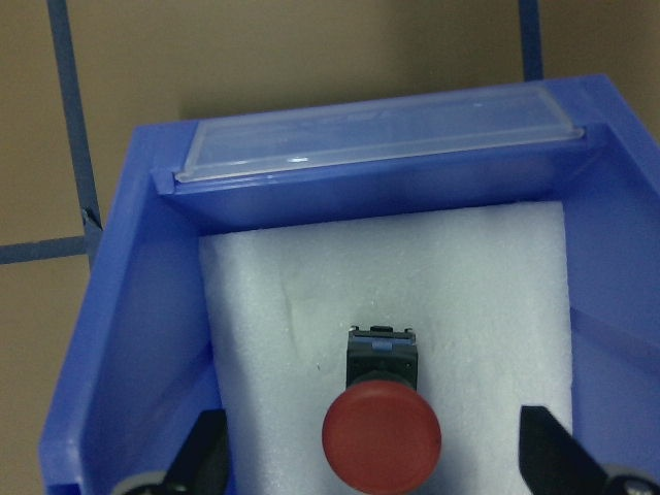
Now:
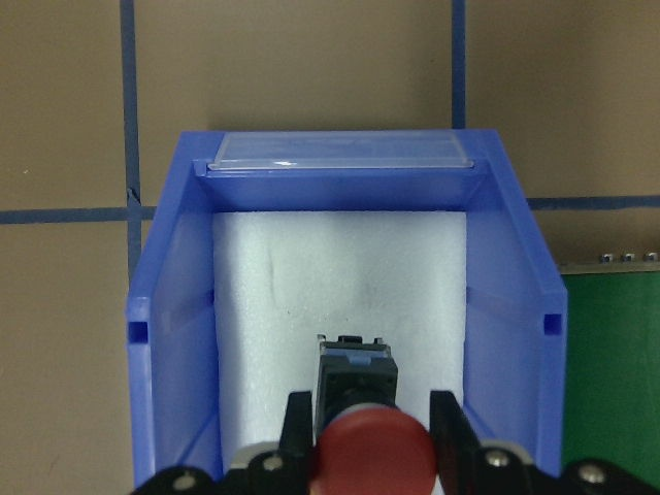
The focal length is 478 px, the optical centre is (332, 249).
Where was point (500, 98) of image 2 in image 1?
[592, 27]
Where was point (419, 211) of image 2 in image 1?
[493, 207]
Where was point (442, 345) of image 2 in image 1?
[540, 393]
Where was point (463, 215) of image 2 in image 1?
[559, 205]
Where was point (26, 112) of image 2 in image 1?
out of view
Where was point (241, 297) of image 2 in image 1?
[251, 352]
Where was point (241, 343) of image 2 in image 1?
[258, 414]
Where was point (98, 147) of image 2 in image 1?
[36, 159]
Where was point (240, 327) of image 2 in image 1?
[254, 392]
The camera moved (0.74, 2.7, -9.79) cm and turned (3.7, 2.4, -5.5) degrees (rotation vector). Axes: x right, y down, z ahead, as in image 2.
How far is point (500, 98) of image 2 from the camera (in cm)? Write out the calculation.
Match in image 1: (592, 27)
Lens distortion: small
With the camera's turn undone = (592, 27) rotated by (-3.7, -2.4, 5.5) degrees = (578, 91)
Disparity in x = 578 - 500 = 78 px
Pixels from centre = 578 - 332 = 246 px
Depth = (focal length * move right - pixels from centre * move ahead) / disparity = (478 * 0.74 - 246 * (-9.79)) / 78 = (353.72 - (-2408.34)) / 78 = 2762.06 / 78 = 35.4 cm
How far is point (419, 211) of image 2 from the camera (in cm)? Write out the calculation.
Match in image 1: (493, 207)
Lens distortion: small
With the camera's turn undone = (493, 207) rotated by (-3.7, -2.4, 5.5) degrees = (472, 253)
Disparity in x = 472 - 419 = 53 px
Pixels from centre = 472 - 332 = 140 px
Depth = (focal length * move right - pixels from centre * move ahead) / disparity = (478 * 0.74 - 140 * (-9.79)) / 53 = (353.72 - (-1370.6)) / 53 = 1724.32 / 53 = 32.5 cm
